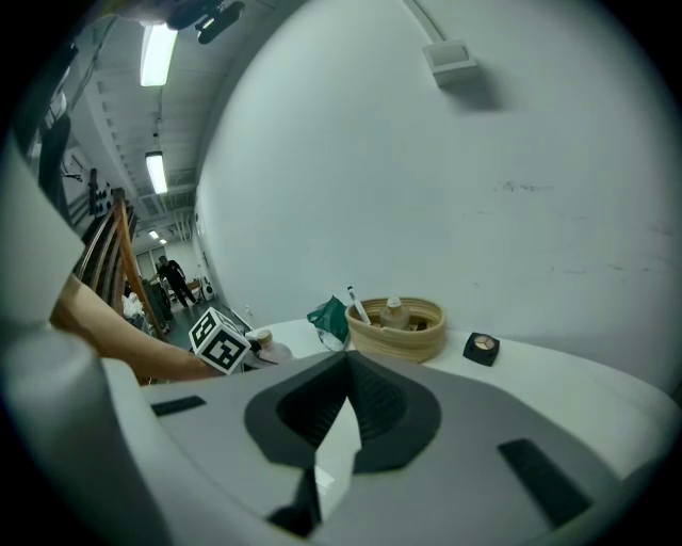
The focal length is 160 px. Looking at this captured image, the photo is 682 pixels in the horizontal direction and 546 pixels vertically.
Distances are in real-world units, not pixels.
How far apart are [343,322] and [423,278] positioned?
8.86 inches

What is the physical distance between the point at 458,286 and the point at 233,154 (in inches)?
52.35

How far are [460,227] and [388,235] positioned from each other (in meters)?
0.161

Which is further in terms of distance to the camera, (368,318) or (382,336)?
(368,318)

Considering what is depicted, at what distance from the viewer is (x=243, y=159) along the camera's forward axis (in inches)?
28.13

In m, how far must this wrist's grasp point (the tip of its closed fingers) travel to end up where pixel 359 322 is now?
0.225

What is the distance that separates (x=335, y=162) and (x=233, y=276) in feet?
5.254

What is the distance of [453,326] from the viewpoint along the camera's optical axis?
0.335 metres

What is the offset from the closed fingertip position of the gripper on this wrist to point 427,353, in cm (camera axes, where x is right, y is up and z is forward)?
(17.5, -11.1, 17.3)

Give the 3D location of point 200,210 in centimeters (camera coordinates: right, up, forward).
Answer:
(-227.8, 97.2, 197.6)

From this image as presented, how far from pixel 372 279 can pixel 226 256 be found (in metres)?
1.659

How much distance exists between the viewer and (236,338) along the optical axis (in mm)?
222

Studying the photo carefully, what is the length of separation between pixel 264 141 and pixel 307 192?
38.9cm

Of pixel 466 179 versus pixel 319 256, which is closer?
pixel 466 179

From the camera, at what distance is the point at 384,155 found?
1.026ft

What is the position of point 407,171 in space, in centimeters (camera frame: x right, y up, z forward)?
(13.5, 21.3, 29.7)

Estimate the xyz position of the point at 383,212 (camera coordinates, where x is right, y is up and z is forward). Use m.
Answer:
(0.094, 0.140, 0.364)

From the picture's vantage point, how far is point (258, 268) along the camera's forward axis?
95.8 cm

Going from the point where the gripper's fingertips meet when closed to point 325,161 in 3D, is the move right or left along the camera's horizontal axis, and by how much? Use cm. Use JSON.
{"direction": "left", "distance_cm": 4.6}

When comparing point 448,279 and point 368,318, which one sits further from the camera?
point 368,318

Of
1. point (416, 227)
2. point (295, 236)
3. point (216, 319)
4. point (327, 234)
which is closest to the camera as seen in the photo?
point (216, 319)

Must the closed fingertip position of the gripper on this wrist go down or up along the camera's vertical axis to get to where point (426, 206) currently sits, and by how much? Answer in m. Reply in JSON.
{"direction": "up", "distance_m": 0.188}

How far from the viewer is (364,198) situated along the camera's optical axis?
38.2cm

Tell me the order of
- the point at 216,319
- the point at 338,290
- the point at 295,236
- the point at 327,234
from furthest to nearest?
1. the point at 295,236
2. the point at 338,290
3. the point at 327,234
4. the point at 216,319

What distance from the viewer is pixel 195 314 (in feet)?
8.831

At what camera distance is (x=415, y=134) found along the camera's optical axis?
10.10 inches

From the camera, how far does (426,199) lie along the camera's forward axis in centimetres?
29.4
